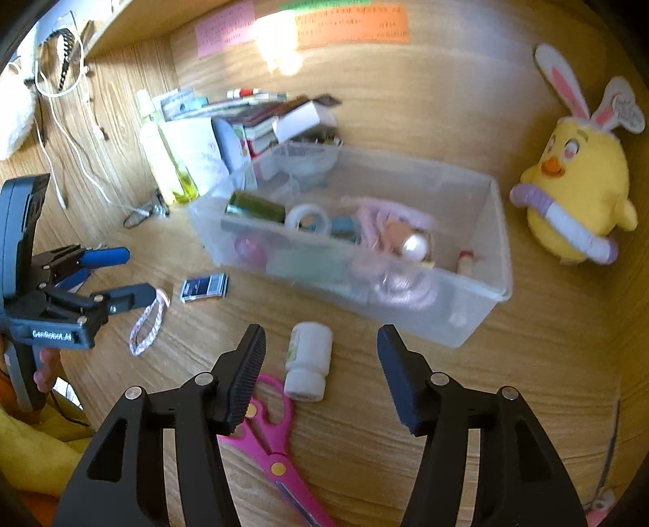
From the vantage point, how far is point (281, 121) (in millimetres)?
309

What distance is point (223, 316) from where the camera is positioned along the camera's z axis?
0.212 m

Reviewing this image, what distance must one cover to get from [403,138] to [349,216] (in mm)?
191

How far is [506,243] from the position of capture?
13.5 centimetres

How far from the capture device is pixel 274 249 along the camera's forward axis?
0.186 m

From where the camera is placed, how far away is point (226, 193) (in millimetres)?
237

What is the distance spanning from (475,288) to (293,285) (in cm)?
15.0

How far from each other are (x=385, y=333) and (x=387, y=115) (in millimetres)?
337

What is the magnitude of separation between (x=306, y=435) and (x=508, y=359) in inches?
6.44

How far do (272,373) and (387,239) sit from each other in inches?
5.17

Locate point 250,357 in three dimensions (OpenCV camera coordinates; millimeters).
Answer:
(-27, 34, 90)

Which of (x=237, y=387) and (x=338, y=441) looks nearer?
(x=237, y=387)

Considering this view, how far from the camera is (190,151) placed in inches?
12.60

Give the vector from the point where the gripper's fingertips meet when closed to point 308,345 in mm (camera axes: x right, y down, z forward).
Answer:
(-9, 13, 27)

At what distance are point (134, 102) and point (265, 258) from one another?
45.5 cm

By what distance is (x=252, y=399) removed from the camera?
0.153 meters

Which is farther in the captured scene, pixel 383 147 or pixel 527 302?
pixel 383 147

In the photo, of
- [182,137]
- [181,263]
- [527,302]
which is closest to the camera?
[527,302]

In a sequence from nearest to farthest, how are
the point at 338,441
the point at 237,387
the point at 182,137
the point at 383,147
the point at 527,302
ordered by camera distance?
the point at 237,387
the point at 338,441
the point at 527,302
the point at 182,137
the point at 383,147

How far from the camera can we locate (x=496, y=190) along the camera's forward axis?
7.20 inches

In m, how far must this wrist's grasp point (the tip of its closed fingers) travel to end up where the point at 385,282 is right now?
0.055

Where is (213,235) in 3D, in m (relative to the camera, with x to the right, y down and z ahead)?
(-0.099, -0.031, 0.218)

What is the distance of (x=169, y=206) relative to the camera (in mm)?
385

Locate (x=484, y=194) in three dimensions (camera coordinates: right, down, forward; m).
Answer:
(0.171, -0.078, 0.211)

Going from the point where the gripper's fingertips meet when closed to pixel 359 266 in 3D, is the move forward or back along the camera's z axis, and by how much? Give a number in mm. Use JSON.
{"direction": "forward", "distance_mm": 26}

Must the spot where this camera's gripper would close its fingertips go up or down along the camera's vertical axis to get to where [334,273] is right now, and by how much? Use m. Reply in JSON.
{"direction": "up", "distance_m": 0.034}

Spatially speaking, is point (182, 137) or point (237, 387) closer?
point (237, 387)
